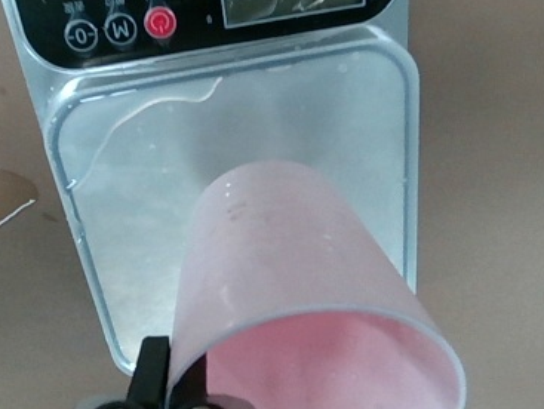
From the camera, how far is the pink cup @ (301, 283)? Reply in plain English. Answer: From the viewpoint of this photo, the pink cup @ (301, 283) is 14.2 centimetres away.
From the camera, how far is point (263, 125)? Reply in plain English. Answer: From the viewpoint of this photo, point (263, 125) is 22.6 centimetres away.
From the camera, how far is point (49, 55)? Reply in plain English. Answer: From the viewpoint of this photo, point (49, 55) is 20.2 centimetres away.
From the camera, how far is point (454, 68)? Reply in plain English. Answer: From the viewpoint of this photo, point (454, 68) is 26.6 centimetres away.
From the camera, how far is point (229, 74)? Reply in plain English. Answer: From the viewpoint of this photo, point (229, 74) is 21.5 centimetres away.
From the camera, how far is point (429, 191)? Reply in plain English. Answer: From the viewpoint of this photo, point (429, 191) is 30.0 centimetres away.
